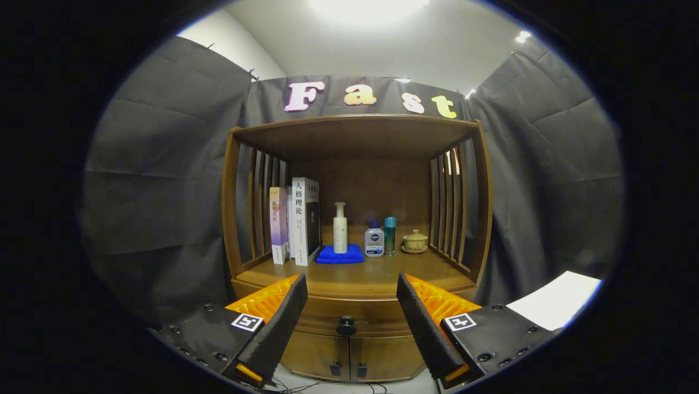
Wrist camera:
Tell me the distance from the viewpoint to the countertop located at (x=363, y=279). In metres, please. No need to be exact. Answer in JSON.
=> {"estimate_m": 0.38}
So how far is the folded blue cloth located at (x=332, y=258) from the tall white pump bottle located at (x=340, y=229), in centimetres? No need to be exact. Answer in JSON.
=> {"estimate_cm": 10}
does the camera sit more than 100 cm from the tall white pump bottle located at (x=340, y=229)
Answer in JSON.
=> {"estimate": false}
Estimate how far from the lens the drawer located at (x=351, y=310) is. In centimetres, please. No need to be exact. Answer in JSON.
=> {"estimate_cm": 29}
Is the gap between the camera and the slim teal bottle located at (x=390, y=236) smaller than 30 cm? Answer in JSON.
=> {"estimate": false}
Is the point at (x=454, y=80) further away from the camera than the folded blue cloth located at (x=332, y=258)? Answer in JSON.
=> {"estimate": true}
